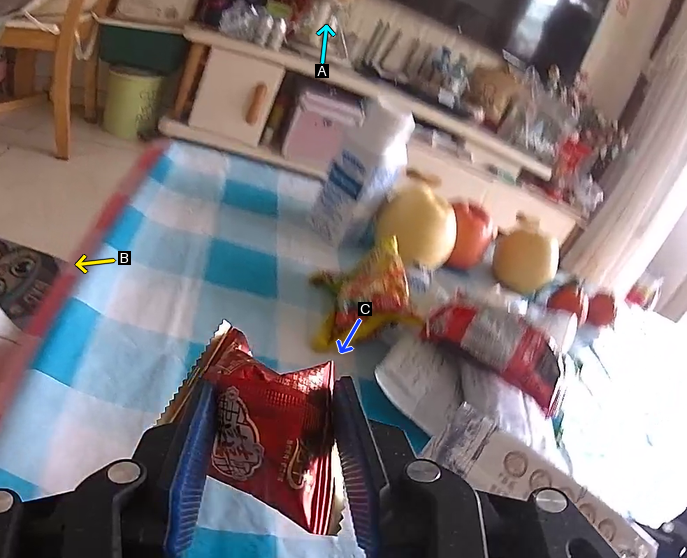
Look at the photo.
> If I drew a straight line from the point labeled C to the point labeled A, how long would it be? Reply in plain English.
The direct distance between the point labeled C and the point labeled A works out to 127.2 cm.
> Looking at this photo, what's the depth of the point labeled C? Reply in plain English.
The range from the camera to the point labeled C is 29.5 cm.
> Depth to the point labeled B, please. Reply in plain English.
Measured from the camera, the point labeled B is 24.4 cm away.
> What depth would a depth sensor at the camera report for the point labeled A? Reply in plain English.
Measured from the camera, the point labeled A is 122.5 cm away.
